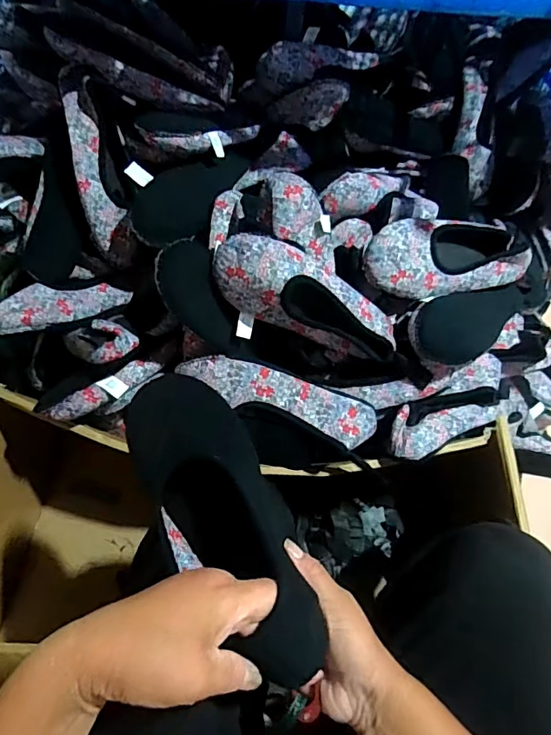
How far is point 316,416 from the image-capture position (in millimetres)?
604

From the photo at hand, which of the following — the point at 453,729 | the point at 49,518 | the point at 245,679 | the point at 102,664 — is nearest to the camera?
the point at 102,664

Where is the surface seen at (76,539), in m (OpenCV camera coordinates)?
(-0.342, 0.296, 0.833)

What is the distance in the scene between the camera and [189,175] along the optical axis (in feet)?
2.19

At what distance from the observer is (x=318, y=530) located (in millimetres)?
778

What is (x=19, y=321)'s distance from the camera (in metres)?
0.59

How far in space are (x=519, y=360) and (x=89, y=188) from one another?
660mm

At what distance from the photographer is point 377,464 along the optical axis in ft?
2.08

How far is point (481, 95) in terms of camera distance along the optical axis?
2.788 ft

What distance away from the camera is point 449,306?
64.9 cm

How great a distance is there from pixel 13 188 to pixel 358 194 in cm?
52.0

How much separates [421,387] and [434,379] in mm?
20

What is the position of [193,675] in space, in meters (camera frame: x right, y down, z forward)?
(-0.046, 0.173, 0.272)

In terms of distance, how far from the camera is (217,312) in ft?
1.97

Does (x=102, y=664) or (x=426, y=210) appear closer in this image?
(x=102, y=664)

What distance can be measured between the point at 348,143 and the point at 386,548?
660 millimetres

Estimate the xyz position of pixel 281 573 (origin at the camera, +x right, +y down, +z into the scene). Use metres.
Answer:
(0.004, 0.148, 0.348)

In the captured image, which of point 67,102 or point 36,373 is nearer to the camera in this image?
point 67,102

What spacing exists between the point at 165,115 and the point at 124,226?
0.687 feet

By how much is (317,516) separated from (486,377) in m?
0.34

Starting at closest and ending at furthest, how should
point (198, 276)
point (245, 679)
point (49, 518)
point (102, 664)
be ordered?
point (102, 664) < point (245, 679) < point (198, 276) < point (49, 518)

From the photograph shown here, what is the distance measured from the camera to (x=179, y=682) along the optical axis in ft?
0.89

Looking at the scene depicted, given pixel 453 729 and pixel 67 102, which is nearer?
pixel 453 729
